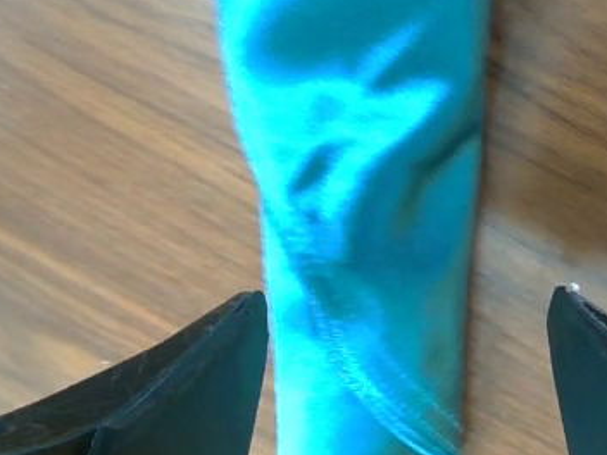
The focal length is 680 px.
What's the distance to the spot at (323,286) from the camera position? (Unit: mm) 148
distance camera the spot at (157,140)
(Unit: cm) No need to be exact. 20
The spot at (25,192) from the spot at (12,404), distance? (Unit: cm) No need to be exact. 12
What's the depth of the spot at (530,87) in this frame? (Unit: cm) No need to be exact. 14
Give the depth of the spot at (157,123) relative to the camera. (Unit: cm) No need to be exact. 19
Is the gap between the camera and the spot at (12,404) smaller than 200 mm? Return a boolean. False
